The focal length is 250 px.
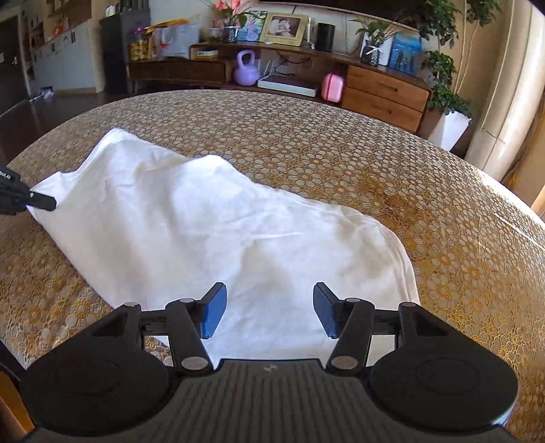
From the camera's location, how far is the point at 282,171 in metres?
0.329

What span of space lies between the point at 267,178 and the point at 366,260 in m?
0.162

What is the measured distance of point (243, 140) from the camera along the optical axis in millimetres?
384

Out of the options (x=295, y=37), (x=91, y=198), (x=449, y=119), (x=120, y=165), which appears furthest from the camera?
(x=295, y=37)

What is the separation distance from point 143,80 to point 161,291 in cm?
239.3

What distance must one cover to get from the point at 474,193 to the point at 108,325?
52.1 centimetres

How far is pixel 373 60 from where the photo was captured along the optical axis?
1203 millimetres

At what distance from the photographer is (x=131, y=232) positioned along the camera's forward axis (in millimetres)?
224

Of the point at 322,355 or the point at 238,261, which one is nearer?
the point at 322,355

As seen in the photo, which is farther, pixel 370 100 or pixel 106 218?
pixel 370 100

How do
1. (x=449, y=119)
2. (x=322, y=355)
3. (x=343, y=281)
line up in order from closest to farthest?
(x=322, y=355)
(x=343, y=281)
(x=449, y=119)

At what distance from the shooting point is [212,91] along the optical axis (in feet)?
1.855

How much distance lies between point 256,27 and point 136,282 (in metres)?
2.008

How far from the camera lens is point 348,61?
1225 mm

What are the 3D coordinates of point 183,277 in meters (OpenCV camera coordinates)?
(-0.073, 0.042, 0.201)

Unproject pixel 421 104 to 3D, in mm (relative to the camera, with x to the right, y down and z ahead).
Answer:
(883, -721, 1172)

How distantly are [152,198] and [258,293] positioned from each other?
15.7cm

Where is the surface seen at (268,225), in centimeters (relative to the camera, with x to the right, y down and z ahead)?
(-0.2, -0.2, 25.1)

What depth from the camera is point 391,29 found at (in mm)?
1137

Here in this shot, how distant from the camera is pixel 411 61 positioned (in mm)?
1241

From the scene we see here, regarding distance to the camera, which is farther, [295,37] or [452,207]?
[295,37]

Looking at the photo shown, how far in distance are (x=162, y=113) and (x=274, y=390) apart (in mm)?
546

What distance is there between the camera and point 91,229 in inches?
8.96
